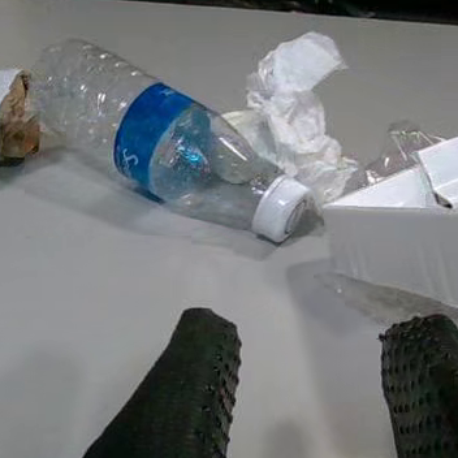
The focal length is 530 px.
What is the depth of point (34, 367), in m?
0.17
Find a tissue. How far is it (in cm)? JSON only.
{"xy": [284, 122], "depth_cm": 24.5}
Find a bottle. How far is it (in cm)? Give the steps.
Pixel: (175, 147)
Opposite edges: (141, 185), (192, 100)
Size in pixels = sqrt((192 - 141)^2 + (185 - 100)^2) = 99 px
True size ≈ 4.7 cm
Depth = focal length * true size / size in pixels = 530 * 4.7 / 99 = 25.2 cm
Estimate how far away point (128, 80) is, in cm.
25.6
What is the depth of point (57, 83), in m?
0.26
